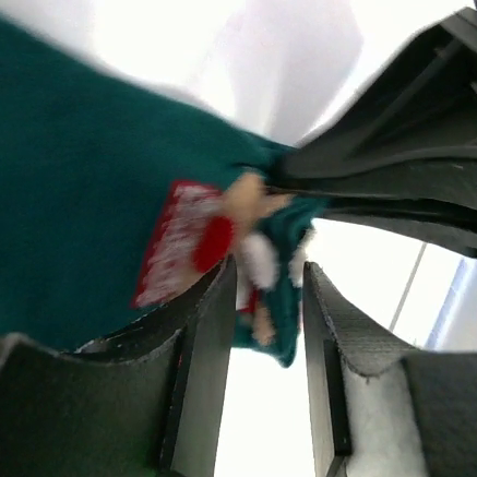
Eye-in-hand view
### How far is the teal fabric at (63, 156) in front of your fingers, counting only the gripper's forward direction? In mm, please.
About 6 mm

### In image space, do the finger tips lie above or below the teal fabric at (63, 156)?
Below

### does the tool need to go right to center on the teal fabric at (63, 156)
No

